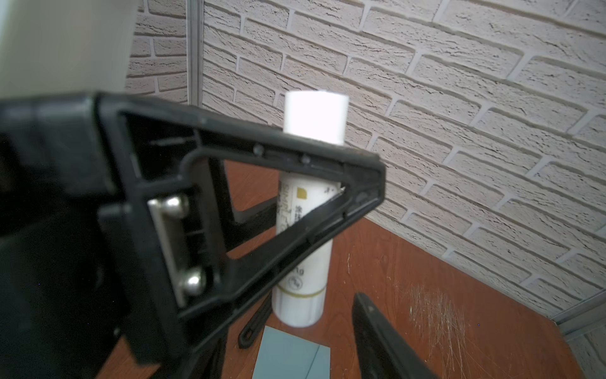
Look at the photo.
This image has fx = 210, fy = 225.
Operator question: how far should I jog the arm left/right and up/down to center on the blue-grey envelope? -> right: 6 mm, down: 275 mm
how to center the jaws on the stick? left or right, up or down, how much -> right: 6 mm, up: 13 mm
